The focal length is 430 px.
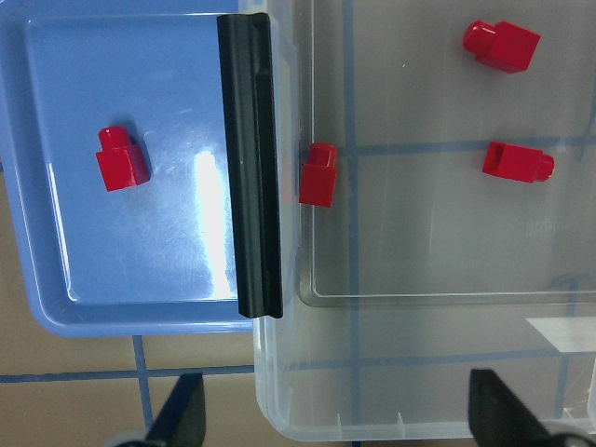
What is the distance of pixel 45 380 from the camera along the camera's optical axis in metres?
0.486

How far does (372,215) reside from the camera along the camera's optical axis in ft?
1.454

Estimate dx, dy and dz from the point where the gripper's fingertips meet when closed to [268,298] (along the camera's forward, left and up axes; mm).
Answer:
(107, 33, 11)

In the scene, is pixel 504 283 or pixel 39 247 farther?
pixel 504 283

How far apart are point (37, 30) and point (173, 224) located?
0.712 feet

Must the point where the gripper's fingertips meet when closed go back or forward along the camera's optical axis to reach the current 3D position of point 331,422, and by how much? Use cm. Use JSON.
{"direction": "forward", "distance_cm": 15.6}

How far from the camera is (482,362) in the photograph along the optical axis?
48.4 centimetres

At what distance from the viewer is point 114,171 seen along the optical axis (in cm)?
39.6

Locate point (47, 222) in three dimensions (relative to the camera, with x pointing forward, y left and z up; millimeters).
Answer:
(435, 257, 1)

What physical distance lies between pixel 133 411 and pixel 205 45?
16.09 inches

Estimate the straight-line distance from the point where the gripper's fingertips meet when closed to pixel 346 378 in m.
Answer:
0.284

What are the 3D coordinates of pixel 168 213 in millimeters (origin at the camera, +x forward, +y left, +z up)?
(441, 137, 9)

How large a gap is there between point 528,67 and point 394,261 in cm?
22.7

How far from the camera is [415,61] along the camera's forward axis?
0.407 m

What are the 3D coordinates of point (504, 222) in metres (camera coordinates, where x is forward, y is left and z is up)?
(0.447, -0.210, 0.001)

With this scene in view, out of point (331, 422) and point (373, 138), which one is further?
point (373, 138)

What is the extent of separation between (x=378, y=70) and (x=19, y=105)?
0.338 meters

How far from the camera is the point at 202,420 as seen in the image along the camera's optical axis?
0.143 meters

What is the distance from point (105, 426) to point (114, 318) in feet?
0.489

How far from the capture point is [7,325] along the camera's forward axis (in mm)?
468

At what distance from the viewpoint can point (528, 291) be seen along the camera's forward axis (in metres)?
0.466

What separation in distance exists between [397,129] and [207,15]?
0.207 m

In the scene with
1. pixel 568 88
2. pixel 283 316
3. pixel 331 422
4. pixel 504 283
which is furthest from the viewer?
pixel 504 283

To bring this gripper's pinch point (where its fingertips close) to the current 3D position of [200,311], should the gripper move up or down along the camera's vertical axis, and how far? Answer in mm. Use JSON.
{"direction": "down", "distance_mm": 36}

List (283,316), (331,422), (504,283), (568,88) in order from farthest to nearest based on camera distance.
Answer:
(504,283) → (568,88) → (331,422) → (283,316)

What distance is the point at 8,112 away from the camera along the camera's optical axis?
392 millimetres
